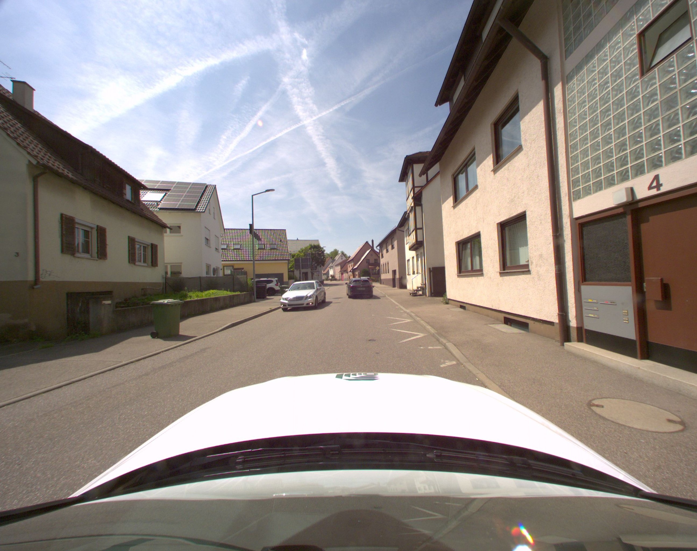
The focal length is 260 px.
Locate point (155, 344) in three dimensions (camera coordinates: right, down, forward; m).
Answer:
(-5.19, 1.83, 6.84)

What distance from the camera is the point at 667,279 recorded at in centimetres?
322

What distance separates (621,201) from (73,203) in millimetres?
15058

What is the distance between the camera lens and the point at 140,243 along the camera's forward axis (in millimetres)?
13803

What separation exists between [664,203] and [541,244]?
84.5 inches

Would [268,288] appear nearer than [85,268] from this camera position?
No

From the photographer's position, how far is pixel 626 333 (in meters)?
3.67

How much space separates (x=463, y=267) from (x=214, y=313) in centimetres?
1136

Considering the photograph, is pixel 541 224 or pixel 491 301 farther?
pixel 491 301

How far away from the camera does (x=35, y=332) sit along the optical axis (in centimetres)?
774

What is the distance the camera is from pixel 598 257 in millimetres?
4161

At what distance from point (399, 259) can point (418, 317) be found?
820 inches

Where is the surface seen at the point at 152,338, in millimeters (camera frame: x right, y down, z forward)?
(-5883, 1868, 7647)

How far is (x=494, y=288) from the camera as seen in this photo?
7.55 meters

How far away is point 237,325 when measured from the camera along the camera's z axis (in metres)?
9.64

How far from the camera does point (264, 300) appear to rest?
1943cm

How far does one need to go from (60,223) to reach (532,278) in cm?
1427

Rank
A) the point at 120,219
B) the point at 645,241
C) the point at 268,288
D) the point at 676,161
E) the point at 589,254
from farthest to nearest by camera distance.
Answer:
the point at 268,288
the point at 120,219
the point at 589,254
the point at 645,241
the point at 676,161

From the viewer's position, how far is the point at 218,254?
2548cm

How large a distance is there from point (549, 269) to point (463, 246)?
18.0 feet

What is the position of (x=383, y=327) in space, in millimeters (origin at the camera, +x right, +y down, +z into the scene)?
(903, 1559, 7713)

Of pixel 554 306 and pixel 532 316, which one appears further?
pixel 532 316

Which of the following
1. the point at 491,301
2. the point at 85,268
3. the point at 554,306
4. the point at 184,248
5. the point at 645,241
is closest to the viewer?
the point at 645,241
